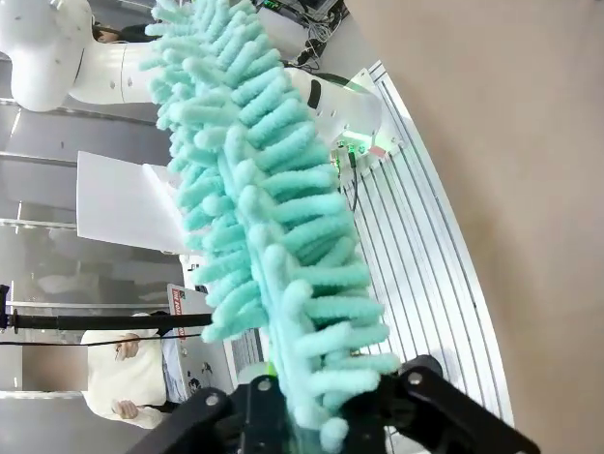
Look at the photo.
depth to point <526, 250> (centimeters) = 37
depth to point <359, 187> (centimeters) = 78
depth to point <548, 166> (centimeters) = 35
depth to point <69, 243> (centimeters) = 240
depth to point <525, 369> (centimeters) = 35
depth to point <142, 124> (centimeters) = 322
